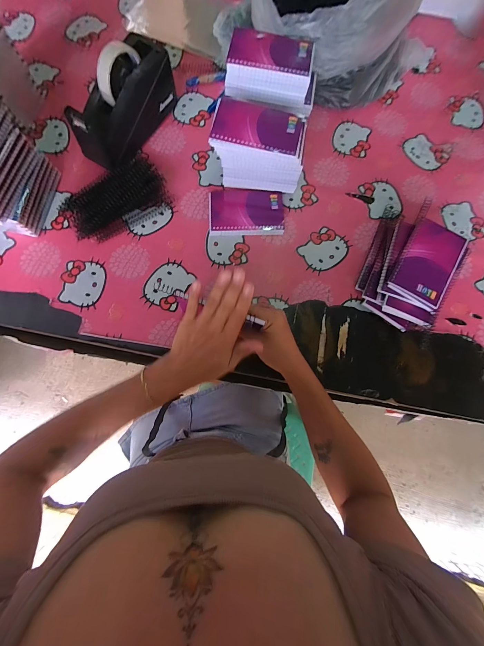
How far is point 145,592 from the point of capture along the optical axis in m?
0.18

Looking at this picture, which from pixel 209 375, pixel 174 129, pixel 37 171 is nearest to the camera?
pixel 209 375

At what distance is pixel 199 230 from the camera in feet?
1.59

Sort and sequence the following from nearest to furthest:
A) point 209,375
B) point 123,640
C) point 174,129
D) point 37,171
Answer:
1. point 123,640
2. point 209,375
3. point 37,171
4. point 174,129

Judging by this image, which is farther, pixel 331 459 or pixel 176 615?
pixel 331 459

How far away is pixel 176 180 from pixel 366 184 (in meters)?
0.36

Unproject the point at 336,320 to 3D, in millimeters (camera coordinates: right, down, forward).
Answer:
(159, -5, 459)

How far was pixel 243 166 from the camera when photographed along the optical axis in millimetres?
446

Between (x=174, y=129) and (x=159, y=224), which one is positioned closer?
(x=159, y=224)

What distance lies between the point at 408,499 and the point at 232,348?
141.4 cm

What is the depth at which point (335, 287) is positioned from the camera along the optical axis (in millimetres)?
469

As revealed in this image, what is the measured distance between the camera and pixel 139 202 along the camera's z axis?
48.3 cm

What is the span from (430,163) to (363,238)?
22.3cm

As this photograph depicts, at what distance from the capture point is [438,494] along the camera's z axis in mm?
1273

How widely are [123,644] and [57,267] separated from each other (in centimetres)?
48.4

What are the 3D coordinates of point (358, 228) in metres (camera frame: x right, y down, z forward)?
(0.213, -0.173, 0.498)

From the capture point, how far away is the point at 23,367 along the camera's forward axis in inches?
50.25

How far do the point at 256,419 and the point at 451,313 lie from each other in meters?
0.42

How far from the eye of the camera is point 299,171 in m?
0.45

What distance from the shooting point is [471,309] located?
473 mm

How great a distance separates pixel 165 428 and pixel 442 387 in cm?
53.3

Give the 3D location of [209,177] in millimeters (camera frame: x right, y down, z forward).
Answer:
(-61, -273, 510)

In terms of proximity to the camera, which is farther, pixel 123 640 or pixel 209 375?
pixel 209 375
